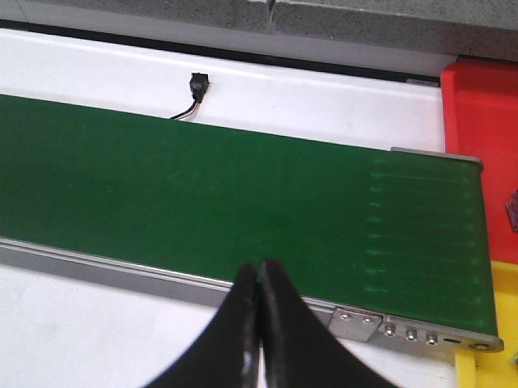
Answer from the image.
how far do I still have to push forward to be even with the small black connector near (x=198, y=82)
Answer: 41.0 cm.
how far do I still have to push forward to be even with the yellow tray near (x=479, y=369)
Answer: 15.0 cm.
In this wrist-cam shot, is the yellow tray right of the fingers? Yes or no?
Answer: Yes.
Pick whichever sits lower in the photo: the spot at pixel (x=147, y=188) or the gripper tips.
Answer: The gripper tips.
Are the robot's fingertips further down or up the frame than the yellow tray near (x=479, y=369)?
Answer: Up.
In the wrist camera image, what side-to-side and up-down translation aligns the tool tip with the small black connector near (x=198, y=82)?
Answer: Left 7.8 cm; up 1.5 cm.
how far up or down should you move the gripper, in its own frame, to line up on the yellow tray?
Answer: Down 17.9 cm.
